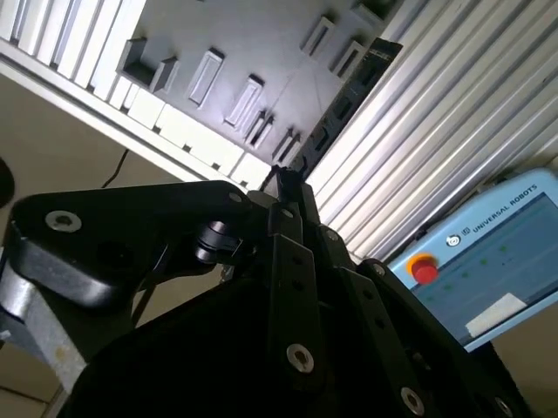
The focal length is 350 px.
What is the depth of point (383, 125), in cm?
38.7
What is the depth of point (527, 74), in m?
0.357
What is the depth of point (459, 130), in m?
0.387
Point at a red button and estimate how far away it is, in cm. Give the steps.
Location: (425, 272)
Endpoints: (420, 259), (428, 283)
Size in the image = √((428 - 420)² + (283 - 259)²) = 25 px
Actual size ≈ 3.0 cm
Distance = focal length · actual size / size in the image = 350 · 3.0 / 25 = 42.0 cm
